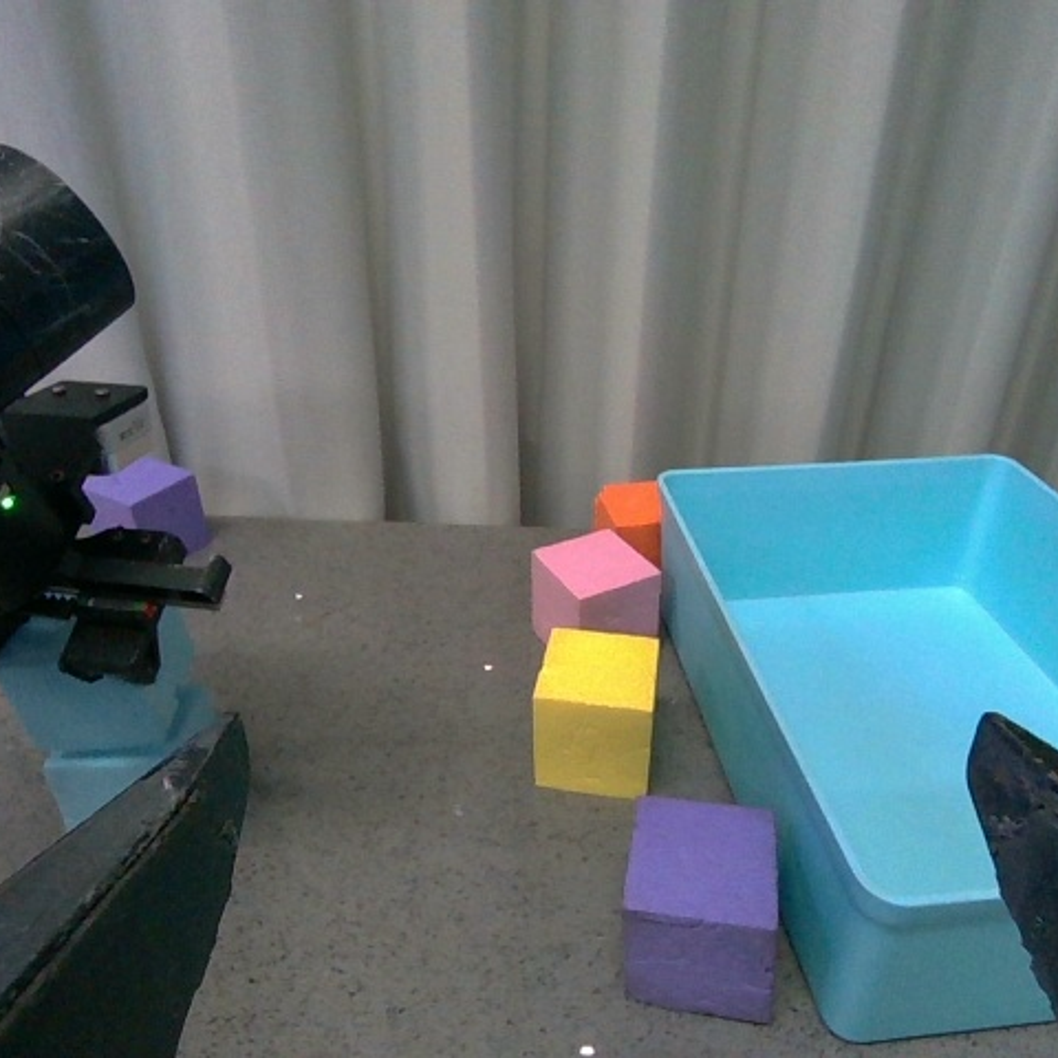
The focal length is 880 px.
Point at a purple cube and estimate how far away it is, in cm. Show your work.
Location: (702, 871)
Edge pixels: (694, 1010), (708, 806)
Size in the image = √((708 - 694)² + (1010 - 806)²) = 204 px
Actual size ≈ 8.0 cm
Distance from the camera = focal length × actual size / size in the image = 880 × 8.0 / 204 = 34.5 cm
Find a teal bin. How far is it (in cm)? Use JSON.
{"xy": [858, 607], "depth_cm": 60.3}
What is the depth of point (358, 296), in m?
0.652
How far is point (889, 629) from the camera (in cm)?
57.9
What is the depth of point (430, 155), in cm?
58.9
